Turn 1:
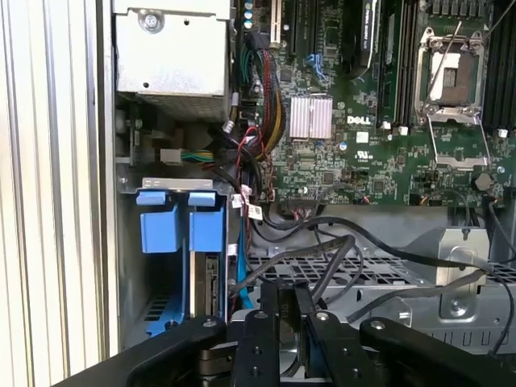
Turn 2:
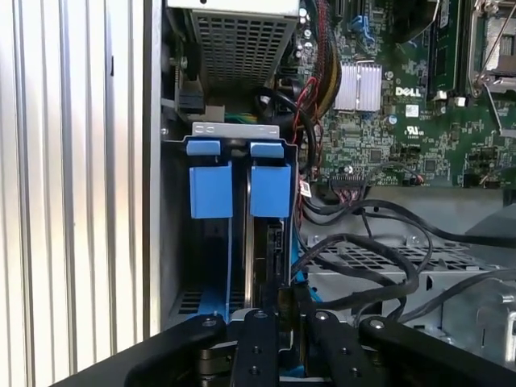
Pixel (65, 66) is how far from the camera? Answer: Approx. 29.6 cm.
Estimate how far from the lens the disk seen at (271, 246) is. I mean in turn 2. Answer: Approx. 17.2 cm.
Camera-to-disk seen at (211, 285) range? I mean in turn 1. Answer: Approx. 21.6 cm.
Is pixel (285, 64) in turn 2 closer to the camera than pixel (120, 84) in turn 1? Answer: No.
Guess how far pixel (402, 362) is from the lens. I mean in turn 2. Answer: Approx. 9.1 cm.
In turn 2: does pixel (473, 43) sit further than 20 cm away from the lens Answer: Yes.
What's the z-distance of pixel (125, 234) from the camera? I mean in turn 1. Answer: Approx. 21.1 cm.
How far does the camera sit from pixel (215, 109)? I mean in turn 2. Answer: Approx. 21.2 cm.
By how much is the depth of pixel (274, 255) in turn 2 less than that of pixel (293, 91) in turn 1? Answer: 16.0 cm.
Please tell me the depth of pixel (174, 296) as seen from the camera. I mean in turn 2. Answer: Approx. 22.3 cm.
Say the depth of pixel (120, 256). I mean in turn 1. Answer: Approx. 20.1 cm.
